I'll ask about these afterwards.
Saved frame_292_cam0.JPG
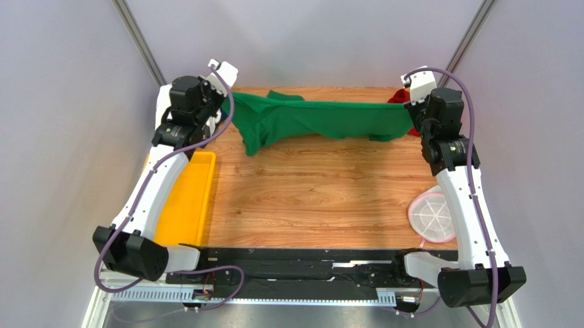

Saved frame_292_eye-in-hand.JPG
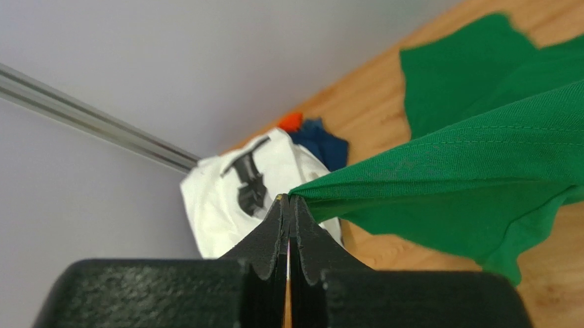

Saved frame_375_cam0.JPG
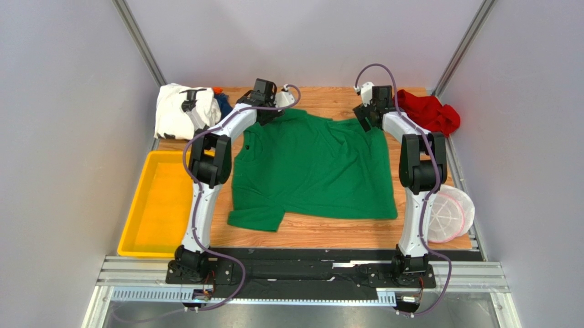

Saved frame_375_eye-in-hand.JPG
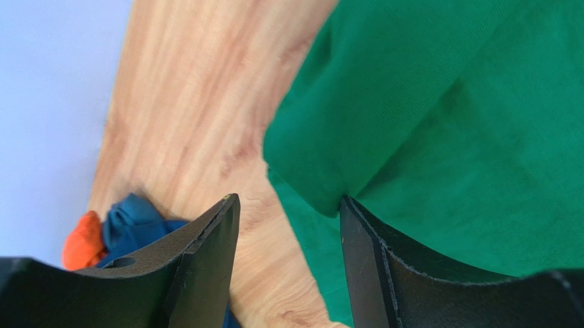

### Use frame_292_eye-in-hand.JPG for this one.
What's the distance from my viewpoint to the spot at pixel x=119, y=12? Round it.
40 centimeters or so.

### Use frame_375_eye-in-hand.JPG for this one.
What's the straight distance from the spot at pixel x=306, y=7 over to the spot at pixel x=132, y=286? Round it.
Just about 15 centimeters.

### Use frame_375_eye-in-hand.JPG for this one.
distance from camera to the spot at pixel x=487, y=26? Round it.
It's about 12 centimeters away.

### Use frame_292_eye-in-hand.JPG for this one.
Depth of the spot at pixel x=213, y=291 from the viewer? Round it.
Approximately 3 centimeters.

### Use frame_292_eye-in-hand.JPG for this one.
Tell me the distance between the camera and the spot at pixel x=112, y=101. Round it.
Close to 51 centimeters.

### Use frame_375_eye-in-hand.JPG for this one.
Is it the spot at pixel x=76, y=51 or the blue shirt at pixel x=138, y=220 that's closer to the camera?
The closer one is the spot at pixel x=76, y=51.

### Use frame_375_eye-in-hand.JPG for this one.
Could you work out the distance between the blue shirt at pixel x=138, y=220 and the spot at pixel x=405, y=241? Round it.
~25 centimeters

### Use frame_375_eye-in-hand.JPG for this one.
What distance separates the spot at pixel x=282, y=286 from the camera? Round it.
Looks like 24 centimeters.

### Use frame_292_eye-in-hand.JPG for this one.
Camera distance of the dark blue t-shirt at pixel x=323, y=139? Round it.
53 centimeters, roughly.

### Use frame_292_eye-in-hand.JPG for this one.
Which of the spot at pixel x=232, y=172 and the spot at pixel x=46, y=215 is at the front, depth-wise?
The closer one is the spot at pixel x=46, y=215.

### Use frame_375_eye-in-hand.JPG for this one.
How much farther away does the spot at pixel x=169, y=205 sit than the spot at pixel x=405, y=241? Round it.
Estimated 19 centimeters.

